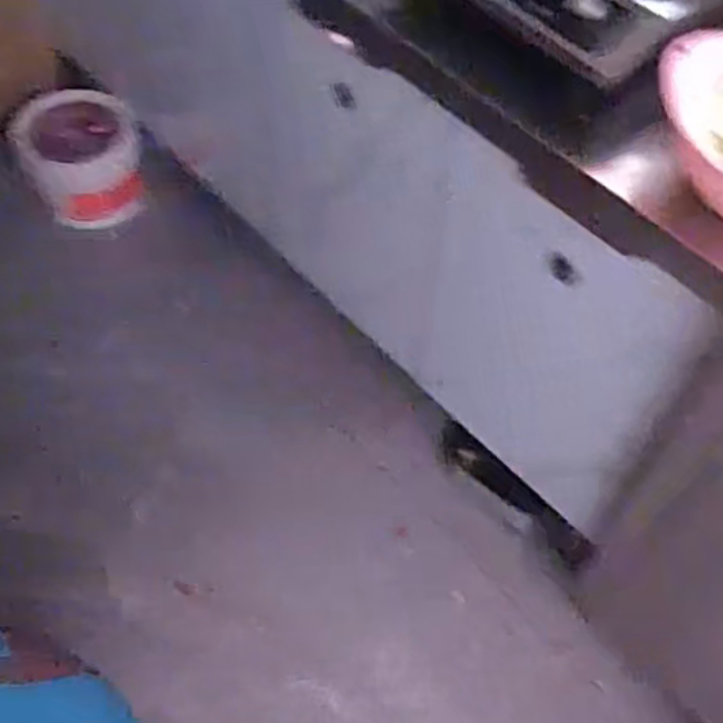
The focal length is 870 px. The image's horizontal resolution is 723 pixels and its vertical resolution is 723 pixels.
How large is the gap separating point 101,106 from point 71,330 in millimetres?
475

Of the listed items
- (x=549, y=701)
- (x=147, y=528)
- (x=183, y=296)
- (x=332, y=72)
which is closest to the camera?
(x=332, y=72)

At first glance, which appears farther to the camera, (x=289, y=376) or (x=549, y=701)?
(x=289, y=376)

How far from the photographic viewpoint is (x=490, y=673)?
1.456 meters

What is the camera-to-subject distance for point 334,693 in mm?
1452

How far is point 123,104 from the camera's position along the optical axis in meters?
1.825

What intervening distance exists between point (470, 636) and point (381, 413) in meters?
0.431

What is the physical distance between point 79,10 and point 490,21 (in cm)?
99.5

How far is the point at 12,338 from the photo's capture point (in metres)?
1.719

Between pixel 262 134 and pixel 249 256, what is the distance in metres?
0.240

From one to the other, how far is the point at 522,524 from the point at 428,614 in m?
0.228

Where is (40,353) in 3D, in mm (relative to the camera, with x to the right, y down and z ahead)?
(-623, -15, 1713)

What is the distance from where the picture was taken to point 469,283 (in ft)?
4.768

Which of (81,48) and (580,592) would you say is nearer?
(580,592)

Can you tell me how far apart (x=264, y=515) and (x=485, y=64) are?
908 mm

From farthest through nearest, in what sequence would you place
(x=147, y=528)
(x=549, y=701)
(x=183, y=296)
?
(x=183, y=296) > (x=147, y=528) > (x=549, y=701)

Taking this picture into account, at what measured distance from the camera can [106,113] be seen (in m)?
1.847

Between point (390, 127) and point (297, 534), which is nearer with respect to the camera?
point (390, 127)

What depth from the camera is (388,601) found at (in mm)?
1531

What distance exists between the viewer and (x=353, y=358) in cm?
165.3

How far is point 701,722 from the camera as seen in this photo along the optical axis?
136.4cm

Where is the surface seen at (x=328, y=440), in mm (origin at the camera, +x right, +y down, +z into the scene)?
(-61, 150, 1643)

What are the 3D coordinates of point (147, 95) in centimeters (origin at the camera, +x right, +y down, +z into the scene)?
(-42.7, -53.1, 177.4)
